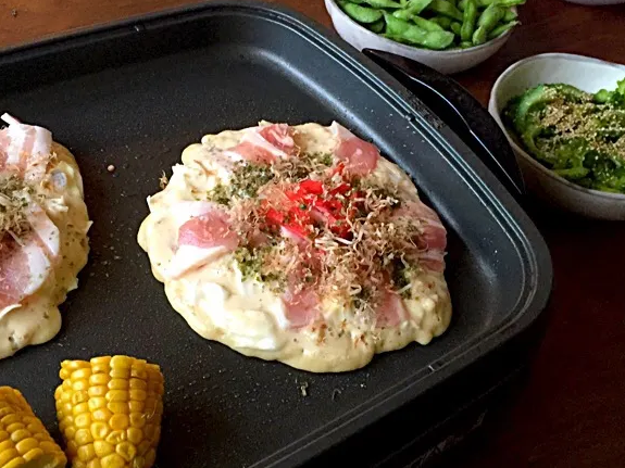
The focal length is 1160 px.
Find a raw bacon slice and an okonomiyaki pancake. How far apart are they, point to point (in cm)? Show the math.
Raw bacon slice: pixel (13, 266), depth ~ 59.5 cm
Okonomiyaki pancake: pixel (299, 247), depth ~ 62.0 cm
Difference across the image ~ 14.7 cm
Depth difference = 62.0 - 59.5 = 2.5 cm
Total distance = sqrt(difference across the image**2 + depth difference**2) = sqrt(14.7**2 + 2.5**2) = 14.9 cm
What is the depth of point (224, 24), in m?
0.722
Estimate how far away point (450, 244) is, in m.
0.651
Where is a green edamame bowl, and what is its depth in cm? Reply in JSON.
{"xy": [412, 51], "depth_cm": 74.3}
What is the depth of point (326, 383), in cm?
58.7
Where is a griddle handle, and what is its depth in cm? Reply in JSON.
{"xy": [458, 114], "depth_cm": 64.7}
